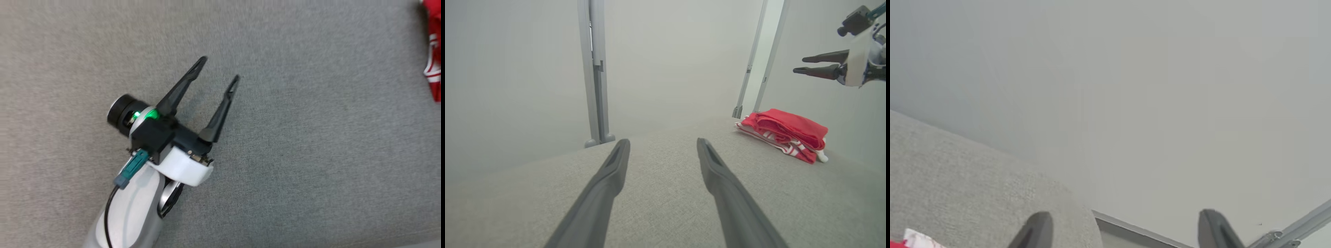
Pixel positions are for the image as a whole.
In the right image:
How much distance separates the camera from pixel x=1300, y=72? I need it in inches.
21.9 in
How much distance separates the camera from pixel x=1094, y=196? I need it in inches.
27.9 in
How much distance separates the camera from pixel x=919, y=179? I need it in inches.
10.4 in
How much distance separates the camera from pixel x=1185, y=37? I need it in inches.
21.0 in
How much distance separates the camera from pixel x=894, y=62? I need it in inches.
21.8 in
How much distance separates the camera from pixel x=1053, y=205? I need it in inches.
13.0 in
